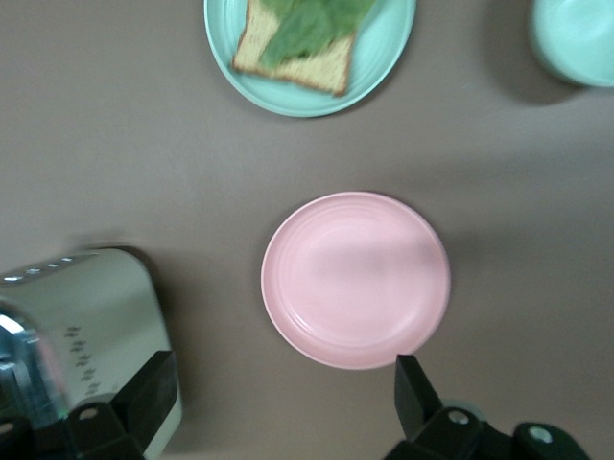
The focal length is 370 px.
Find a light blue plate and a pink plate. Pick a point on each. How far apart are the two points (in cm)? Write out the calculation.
Light blue plate: pixel (387, 24), depth ≈ 35.4 cm
Pink plate: pixel (357, 270), depth ≈ 41.7 cm
Gap in the image plane ≈ 24.3 cm
Depth gap = 41.7 - 35.4 = 6.3 cm
Total distance = √(gap in the image plane² + depth gap²) = √(24.3² + 6.3²) = 25.1 cm
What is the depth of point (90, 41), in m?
0.396
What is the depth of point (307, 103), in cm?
37.7
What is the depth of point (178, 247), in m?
0.432
